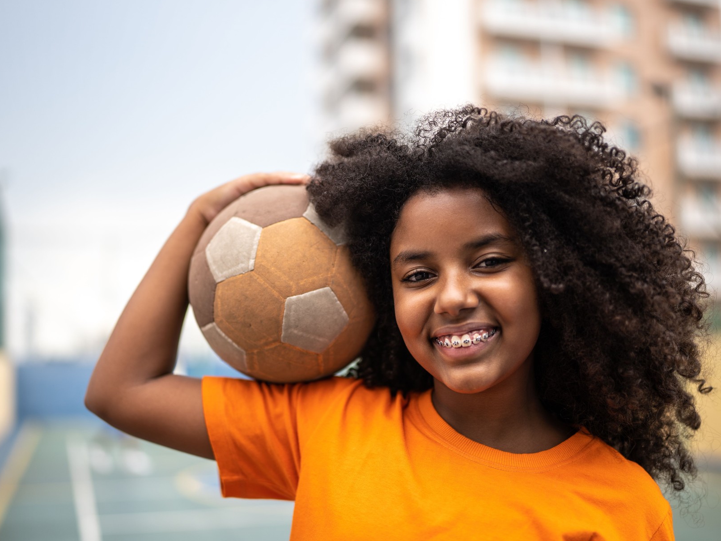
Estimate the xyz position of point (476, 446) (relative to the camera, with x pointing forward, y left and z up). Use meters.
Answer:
(1.52, -0.24, -0.36)

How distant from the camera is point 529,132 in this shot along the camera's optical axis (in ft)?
5.07

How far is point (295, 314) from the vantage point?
1.61 meters

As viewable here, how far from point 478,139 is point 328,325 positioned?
517 millimetres

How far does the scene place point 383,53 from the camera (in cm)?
3446

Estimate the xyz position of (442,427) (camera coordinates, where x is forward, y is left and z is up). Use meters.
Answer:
(1.56, -0.17, -0.33)

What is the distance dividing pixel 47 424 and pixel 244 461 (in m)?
19.1

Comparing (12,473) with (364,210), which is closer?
(364,210)

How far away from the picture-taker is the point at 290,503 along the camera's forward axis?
8642 mm

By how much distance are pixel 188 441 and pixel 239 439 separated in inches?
5.2

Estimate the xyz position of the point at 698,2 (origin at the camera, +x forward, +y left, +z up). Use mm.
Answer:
(31899, -14571, 11571)

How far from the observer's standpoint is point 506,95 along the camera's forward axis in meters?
27.4

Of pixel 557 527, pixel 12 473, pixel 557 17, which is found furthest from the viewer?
pixel 557 17

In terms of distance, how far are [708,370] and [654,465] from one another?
250 millimetres

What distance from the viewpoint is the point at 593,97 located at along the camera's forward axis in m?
28.7

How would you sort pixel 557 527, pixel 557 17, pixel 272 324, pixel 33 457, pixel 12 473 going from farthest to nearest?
pixel 557 17 → pixel 33 457 → pixel 12 473 → pixel 272 324 → pixel 557 527

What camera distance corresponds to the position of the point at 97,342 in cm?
1953

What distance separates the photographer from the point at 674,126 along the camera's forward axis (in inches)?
395

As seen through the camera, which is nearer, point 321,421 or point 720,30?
point 321,421

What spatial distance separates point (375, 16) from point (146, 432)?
35051 millimetres

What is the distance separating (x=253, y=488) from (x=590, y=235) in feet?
3.12

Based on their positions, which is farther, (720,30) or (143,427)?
(720,30)

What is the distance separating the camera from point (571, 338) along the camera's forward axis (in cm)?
156
